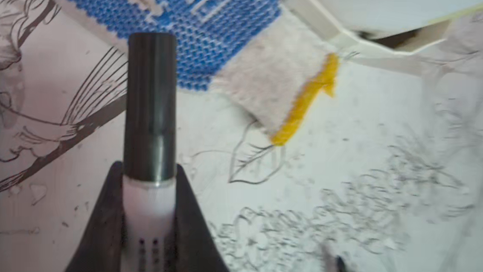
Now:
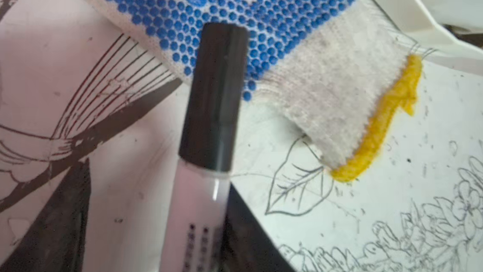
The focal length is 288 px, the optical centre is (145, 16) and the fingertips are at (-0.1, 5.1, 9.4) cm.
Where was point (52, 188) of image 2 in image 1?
[62, 161]
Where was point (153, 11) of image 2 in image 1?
[132, 29]
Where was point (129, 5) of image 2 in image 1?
[115, 26]
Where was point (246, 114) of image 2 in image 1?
[206, 104]
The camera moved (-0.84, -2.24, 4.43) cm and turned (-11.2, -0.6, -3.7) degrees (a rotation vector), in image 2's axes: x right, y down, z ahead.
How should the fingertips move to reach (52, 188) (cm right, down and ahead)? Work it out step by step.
In image 1: (62, 161)
Lens distortion: small
Without the rotation = (62, 161) rotated by (11.2, 0.6, 3.7) degrees = (64, 91)
Parallax in y = 91 - 188 = -97 px
Pixels from centre = 91 - 16 = 75 px
Depth = (focal length × move down - pixels from centre × move ahead) / parallax = (288 × (-2.24) - 75 × 4.43) / (-97) = (-645.12 - 332.25) / (-97) = -977.37 / (-97) = 10.1 cm
Right of the camera ≈ -3.3 cm
Down from the camera ≈ 5.7 cm
Offset = (right, down, depth) - fingertips = (-3.3, 5.7, 10.1) - (-0.1, 5.1, 9.4) = (-3.2, 0.6, 0.7) cm
Is that point where the fingertips would close? maybe
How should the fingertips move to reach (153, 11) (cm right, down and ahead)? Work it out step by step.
In image 1: (132, 29)
Lens distortion: small
Without the rotation = (132, 29) rotated by (11.2, 0.6, 3.7) degrees = (136, -28)
Parallax in y = -28 - 11 = -39 px
Pixels from centre = -28 - 16 = -44 px
Depth = (focal length × move down - pixels from centre × move ahead) / parallax = (288 × (-2.24) - (-44) × 4.43) / (-39) = (-645.12 - (-194.92)) / (-39) = -450.2 / (-39) = 11.5 cm
Right of the camera = (x - centre x) × depth / focal length = (153 - 145) × 11.5 / 288 = 0.3 cm
Down from the camera = (y - centre y) × depth / focal length = (11 - 16) × 11.5 / 288 = -0.2 cm
Offset = (right, down, depth) - fingertips = (0.3, -0.2, 11.5) - (-0.1, 5.1, 9.4) = (0.4, -5.3, 2.1) cm
Is that point where the fingertips would close? no
